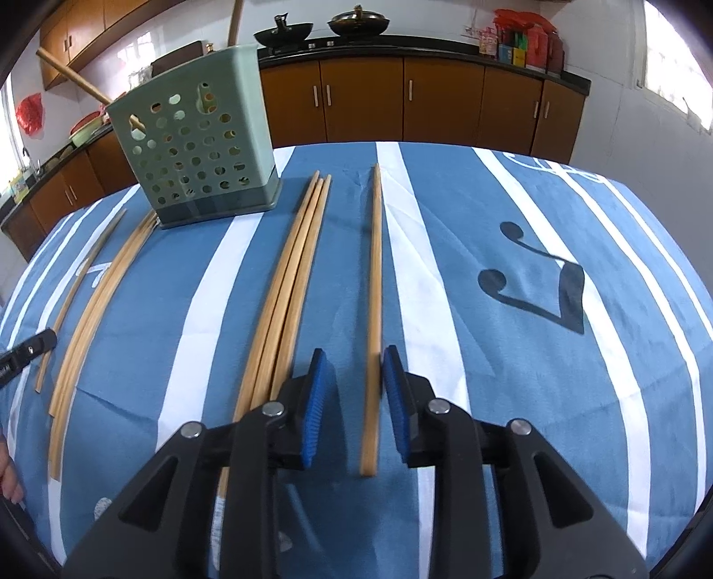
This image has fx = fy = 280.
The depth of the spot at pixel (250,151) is 0.176 m.
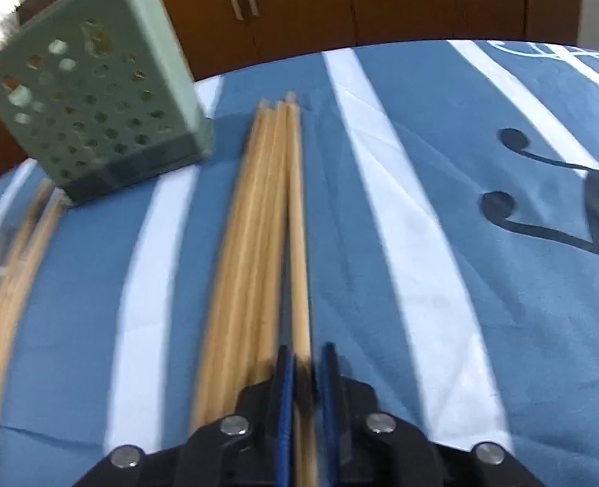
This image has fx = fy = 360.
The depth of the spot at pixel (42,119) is 0.178 m.
